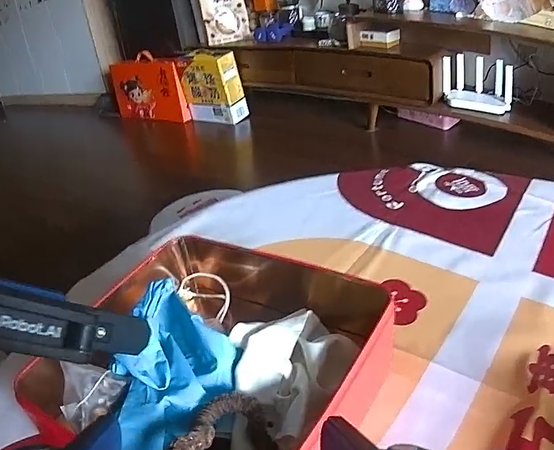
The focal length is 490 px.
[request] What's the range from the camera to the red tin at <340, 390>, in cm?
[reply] approx. 23.5 cm
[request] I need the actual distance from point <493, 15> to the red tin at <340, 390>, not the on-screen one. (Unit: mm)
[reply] approx. 1753 mm
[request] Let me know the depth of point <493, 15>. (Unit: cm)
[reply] approx. 156.1 cm
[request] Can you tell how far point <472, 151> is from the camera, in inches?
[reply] approx. 66.8 in
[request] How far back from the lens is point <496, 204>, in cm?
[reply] approx. 49.0 cm
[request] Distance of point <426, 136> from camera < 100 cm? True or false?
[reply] false
